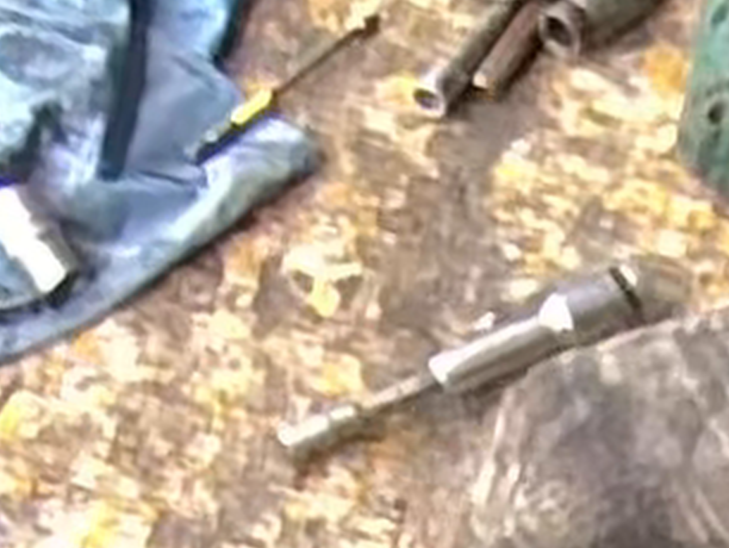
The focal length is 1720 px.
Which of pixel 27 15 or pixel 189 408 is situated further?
pixel 27 15

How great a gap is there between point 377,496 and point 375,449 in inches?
0.66

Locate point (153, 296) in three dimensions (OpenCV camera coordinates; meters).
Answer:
(-0.071, 0.008, 0.579)

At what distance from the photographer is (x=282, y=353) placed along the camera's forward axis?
0.572 metres

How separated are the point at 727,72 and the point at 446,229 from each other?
0.354ft

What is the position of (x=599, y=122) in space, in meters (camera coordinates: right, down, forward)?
(0.085, -0.055, 0.633)

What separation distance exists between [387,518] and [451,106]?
16.6 centimetres

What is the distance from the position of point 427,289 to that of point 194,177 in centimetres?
9.0

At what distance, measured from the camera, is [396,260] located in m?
0.593

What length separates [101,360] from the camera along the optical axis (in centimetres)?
56.6

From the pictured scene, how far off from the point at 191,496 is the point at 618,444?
272 millimetres

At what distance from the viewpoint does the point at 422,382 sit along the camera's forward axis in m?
0.555

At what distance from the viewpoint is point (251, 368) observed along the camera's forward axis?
1.861 feet

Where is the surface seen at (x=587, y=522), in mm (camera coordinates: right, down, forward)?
(36, 40, 282)

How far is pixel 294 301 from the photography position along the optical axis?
22.95 inches

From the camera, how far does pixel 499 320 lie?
0.582 metres

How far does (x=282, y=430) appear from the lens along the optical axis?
1.816 feet

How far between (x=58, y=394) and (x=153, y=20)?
157mm

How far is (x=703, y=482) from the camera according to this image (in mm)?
282
